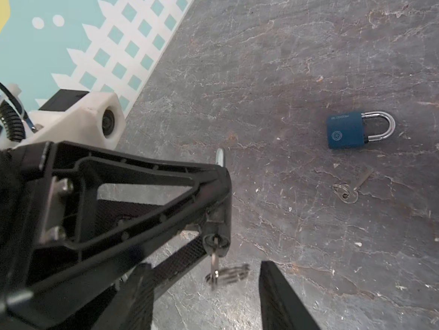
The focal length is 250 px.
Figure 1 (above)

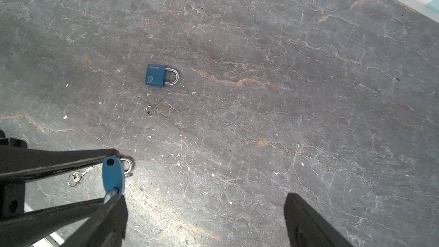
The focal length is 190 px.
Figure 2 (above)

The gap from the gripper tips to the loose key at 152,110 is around 286 millimetres.
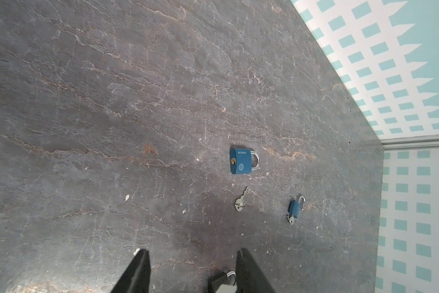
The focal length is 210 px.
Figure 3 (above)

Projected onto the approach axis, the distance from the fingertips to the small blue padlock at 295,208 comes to 240 millimetres.
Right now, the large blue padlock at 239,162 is 240 millimetres from the gripper tips.
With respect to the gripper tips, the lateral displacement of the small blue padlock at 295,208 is 204 millimetres right.
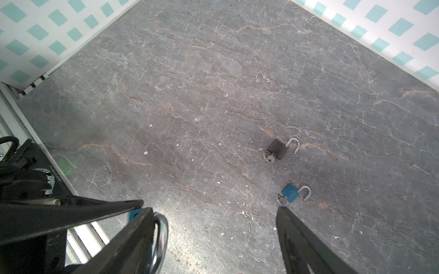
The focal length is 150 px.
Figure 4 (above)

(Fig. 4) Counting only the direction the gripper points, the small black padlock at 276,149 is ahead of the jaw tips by 207 millimetres.
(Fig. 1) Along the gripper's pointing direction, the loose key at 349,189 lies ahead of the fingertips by 144 millimetres.
